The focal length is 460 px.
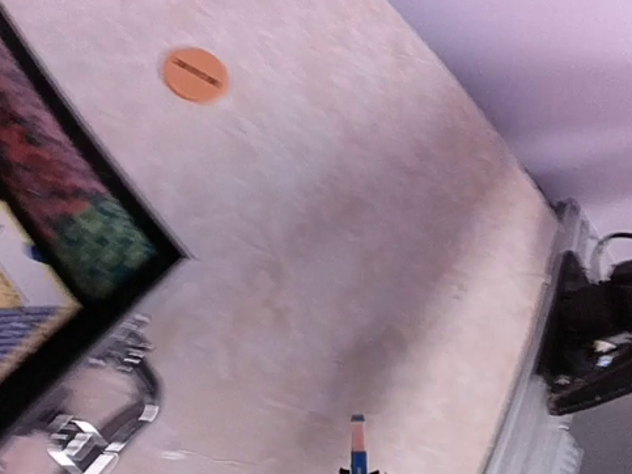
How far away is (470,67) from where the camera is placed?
1.841ft

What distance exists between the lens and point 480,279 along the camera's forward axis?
396 millimetres

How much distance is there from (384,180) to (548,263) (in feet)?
0.841

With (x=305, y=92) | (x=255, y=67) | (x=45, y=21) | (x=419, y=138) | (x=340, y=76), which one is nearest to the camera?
(x=45, y=21)

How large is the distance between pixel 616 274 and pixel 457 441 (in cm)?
23.6

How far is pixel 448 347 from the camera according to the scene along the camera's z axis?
34.1 cm

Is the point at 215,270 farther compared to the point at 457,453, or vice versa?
the point at 457,453

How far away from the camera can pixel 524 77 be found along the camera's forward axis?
528 millimetres

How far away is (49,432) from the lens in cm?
15.7

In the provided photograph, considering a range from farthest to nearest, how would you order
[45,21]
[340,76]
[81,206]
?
[340,76], [45,21], [81,206]

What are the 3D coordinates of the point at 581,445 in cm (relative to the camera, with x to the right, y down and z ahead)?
(28.0, 22.0, 39.8)

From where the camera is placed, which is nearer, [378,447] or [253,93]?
[378,447]

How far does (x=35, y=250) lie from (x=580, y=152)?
61.2 centimetres

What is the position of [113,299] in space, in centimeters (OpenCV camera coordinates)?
(-8.9, 2.6, 18.9)

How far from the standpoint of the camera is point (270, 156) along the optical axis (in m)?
0.312

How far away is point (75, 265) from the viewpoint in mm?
182

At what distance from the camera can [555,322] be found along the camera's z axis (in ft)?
1.448

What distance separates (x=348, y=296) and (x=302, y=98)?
158 millimetres

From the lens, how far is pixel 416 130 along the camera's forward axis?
42.4 cm

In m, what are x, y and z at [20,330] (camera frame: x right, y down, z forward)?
(-0.126, 0.037, 0.166)

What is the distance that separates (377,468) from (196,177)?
0.213 metres

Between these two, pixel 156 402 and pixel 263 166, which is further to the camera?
pixel 263 166

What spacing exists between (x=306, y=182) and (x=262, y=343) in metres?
0.120
